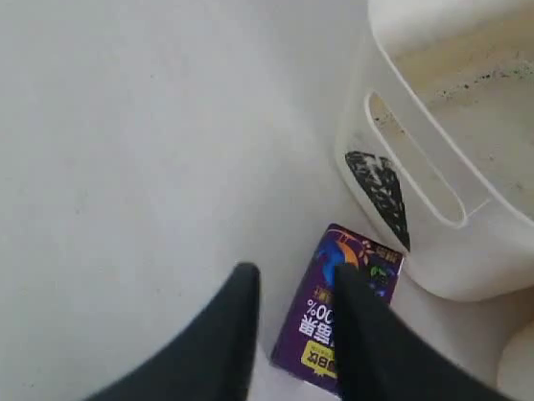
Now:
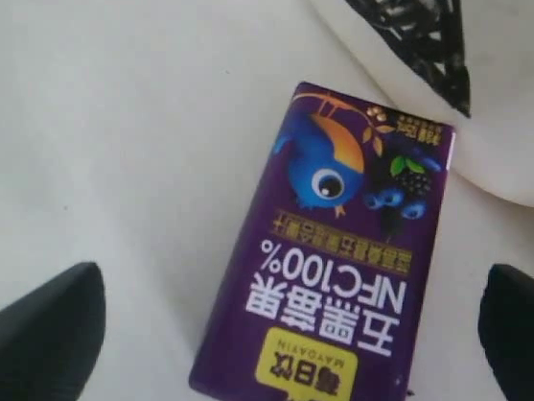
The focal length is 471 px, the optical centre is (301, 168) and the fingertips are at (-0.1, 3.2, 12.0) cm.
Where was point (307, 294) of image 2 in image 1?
[326, 327]
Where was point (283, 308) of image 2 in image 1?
[315, 332]
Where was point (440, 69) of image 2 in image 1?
[398, 228]
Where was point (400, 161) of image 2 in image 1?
[375, 268]
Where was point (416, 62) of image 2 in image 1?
[388, 222]
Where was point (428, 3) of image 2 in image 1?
[392, 203]
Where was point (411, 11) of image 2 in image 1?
[386, 201]
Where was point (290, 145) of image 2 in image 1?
[323, 255]
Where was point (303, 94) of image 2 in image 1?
[332, 229]
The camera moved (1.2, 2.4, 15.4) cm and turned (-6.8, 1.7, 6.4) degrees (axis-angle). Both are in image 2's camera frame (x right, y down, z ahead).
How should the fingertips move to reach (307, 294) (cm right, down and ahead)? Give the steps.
Same point in image 1: (326, 327)
Lens distortion: small
Without the rotation = (326, 327) rotated by (6.8, -1.7, -6.4) degrees = (325, 264)
Disparity in y = 264 − 294 = -30 px
Pixels from centre = 264 − 168 = 96 px
Depth = (focal length × move down − pixels from centre × move ahead) / disparity = (471 × 2.4 − 96 × 15.4) / (-30) = (1130.4 − 1478.4) / (-30) = -348 / (-30) = 11.6 cm
Right of the camera = (x − centre x) × depth / focal length = (307 − 301) × 11.6 / 471 = 0.1 cm
Down from the camera = (y − centre y) × depth / focal length = (294 − 168) × 11.6 / 471 = 3.1 cm
From the fingertips = (right, down, depth) − fingertips = (0.1, 3.1, 11.6) − (-0.1, 3.2, 12.0) = (0.2, -0.1, -0.4) cm
Would closing now pinch that exact spot? yes
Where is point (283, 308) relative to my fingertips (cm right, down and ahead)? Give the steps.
Same point in image 1: (315, 332)
Lens distortion: small
Without the rotation = (315, 332) rotated by (6.8, -1.7, -6.4) degrees = (315, 270)
Disparity in y = 270 − 308 = -38 px
Pixels from centre = 270 − 168 = 102 px
Depth = (focal length × move down − pixels from centre × move ahead) / disparity = (471 × 2.4 − 102 × 15.4) / (-38) = (1130.4 − 1570.8) / (-38) = -440.4 / (-38) = 11.6 cm
Right of the camera = (x − centre x) × depth / focal length = (283 − 301) × 11.6 / 471 = -0.4 cm
Down from the camera = (y − centre y) × depth / focal length = (308 − 168) × 11.6 / 471 = 3.4 cm
From the fingertips = (right, down, depth) − fingertips = (-0.4, 3.4, 11.6) − (-0.1, 3.2, 12.0) = (-0.3, 0.2, -0.4) cm
Would closing now pinch that exact spot? yes
